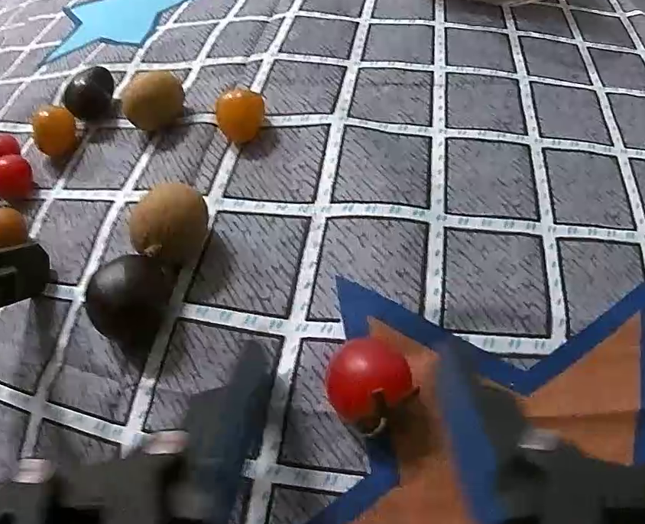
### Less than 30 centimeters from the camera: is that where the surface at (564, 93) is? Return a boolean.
True

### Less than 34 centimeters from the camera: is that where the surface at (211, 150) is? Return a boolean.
True

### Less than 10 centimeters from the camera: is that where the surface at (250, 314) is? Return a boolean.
False

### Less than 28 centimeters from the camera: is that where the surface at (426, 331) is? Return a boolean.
True

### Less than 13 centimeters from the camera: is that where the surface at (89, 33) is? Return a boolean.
False

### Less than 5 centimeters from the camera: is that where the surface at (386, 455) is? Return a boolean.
False

